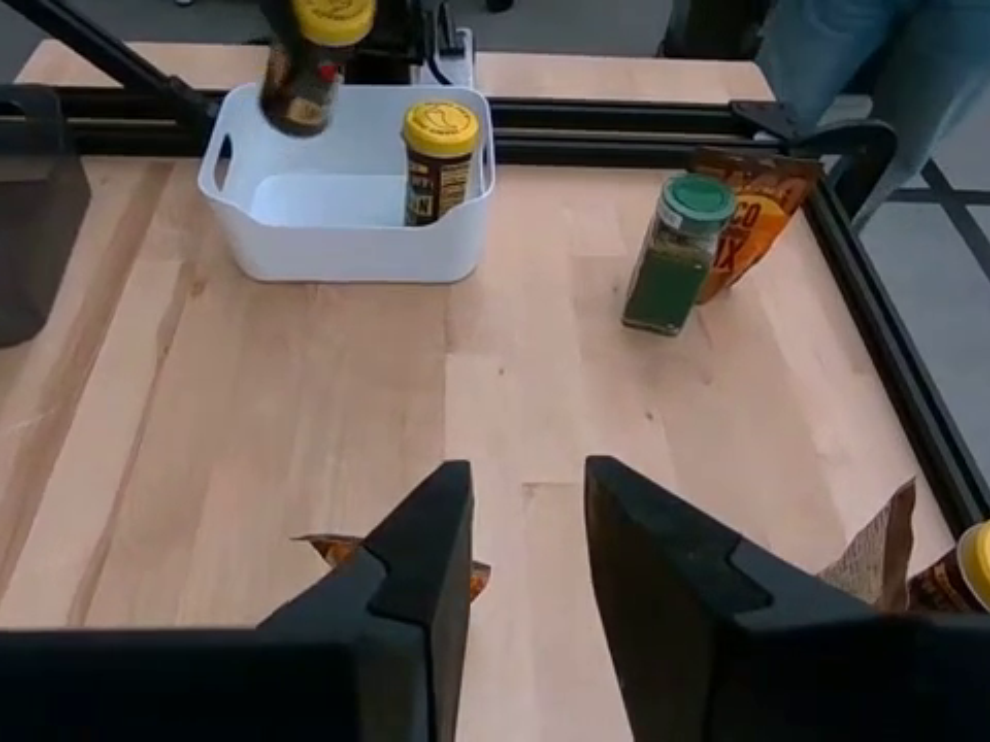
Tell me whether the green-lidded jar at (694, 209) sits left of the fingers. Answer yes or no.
No
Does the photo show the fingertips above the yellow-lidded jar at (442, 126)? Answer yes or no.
No
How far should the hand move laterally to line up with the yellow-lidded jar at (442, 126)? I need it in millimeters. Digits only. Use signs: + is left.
+20
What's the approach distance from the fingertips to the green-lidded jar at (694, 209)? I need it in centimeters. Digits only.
31.0
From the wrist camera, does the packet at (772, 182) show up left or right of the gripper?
right
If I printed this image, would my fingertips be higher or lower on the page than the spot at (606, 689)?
Higher
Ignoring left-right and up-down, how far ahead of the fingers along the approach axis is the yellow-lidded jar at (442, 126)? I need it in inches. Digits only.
14.3
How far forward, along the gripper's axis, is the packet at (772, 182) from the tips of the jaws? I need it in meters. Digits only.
0.337
